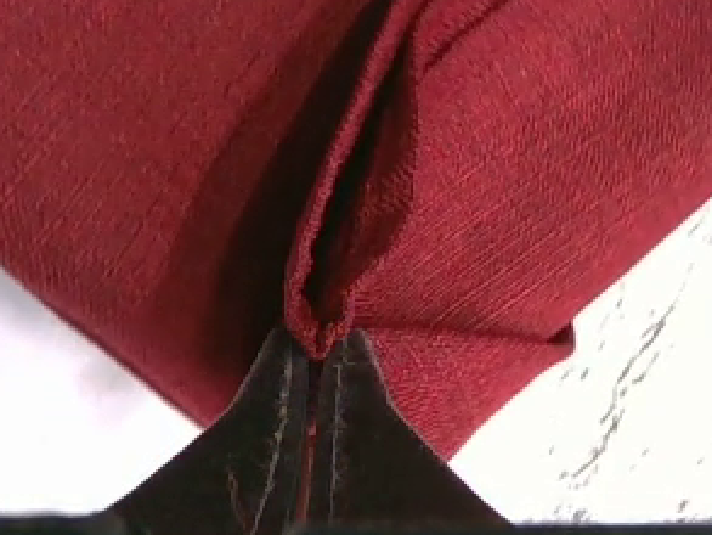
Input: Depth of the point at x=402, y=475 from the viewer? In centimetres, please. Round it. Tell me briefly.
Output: The range from the camera to the point at x=402, y=475 is 9 centimetres.
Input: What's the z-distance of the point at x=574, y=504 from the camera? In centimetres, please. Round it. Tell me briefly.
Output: The point at x=574, y=504 appears at a camera distance of 26 centimetres.
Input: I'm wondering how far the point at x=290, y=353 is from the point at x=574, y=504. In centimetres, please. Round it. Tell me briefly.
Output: Taking depth into account, the point at x=574, y=504 and the point at x=290, y=353 are 15 centimetres apart.
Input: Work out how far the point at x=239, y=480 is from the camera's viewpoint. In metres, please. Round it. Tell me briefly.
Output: The point at x=239, y=480 sits 0.09 metres from the camera.
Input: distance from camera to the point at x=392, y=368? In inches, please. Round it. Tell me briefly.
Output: In camera coordinates, the point at x=392, y=368 has a depth of 7 inches.
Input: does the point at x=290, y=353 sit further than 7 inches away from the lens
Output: nope
